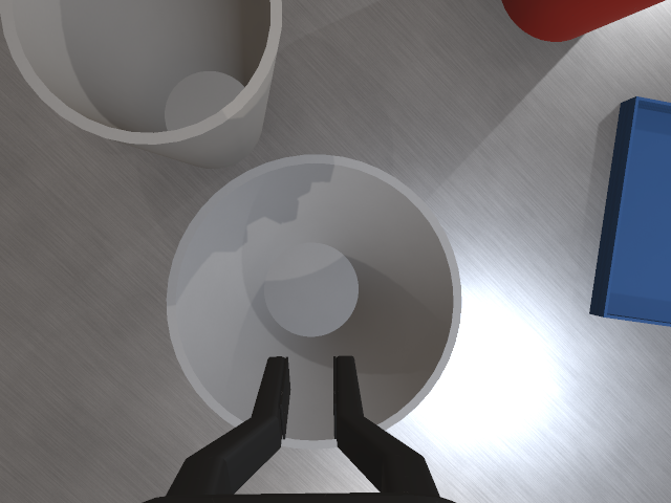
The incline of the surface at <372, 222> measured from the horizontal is 59°.
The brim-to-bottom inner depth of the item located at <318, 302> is 5.2 cm.
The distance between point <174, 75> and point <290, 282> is 10.9 cm.
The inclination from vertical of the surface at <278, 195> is 30°.
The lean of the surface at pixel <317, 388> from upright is 31°.
